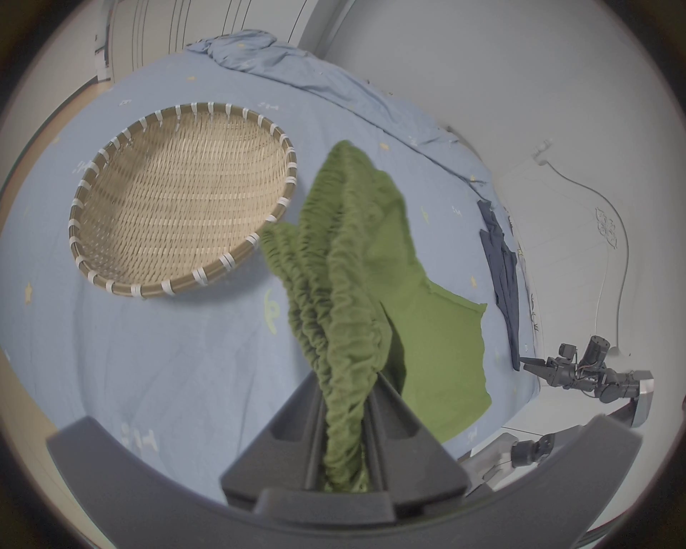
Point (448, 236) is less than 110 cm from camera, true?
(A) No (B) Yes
(B)
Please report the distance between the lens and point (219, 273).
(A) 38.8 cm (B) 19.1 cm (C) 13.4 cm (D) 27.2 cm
(C)
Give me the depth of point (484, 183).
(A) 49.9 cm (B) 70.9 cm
(B)
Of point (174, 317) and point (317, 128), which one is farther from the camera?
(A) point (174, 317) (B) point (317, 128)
(B)
